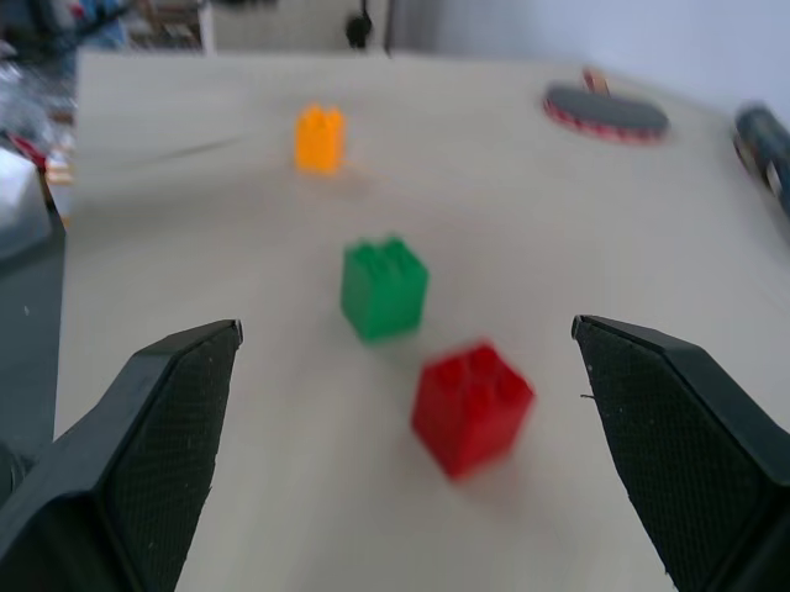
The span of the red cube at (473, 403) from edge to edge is 46 mm.
